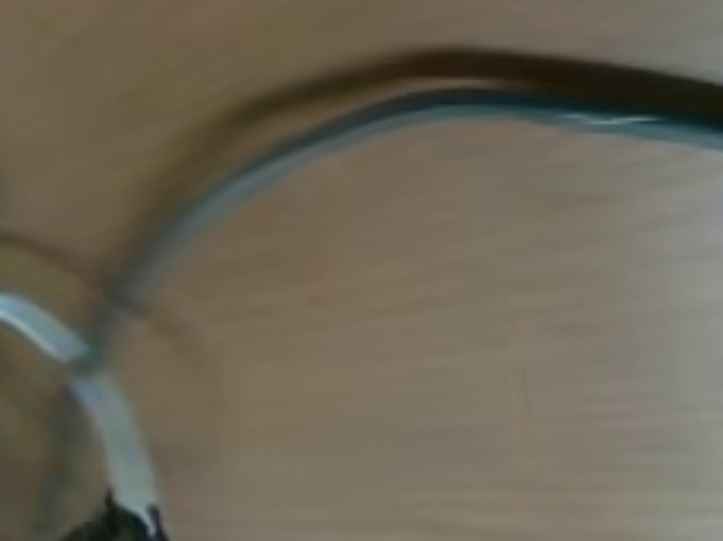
[request] Quick one: depth of the spot at pixel column 316, row 211 in centimetres?
[reply] 19.1
[request] How far away from the viewer does the spot at pixel column 275, row 202 sit in centimetres?
[reply] 19.7
[request] If I'm looking through this camera, how far away is the spot at pixel column 450, row 431 in centimetres?
[reply] 20.1
[request] In three-dimensional space, how far apart are the spot at pixel column 27, row 138 and the spot at pixel column 275, row 202 in centimetres?
[reply] 7.1
[request] How far into the scene is the spot at pixel column 90, row 443, counting from the camera in centimetres?
[reply] 29.5
[request] So is the spot at pixel column 128, row 119 further from the camera than 10 cm, would you say? True or false?
[reply] true
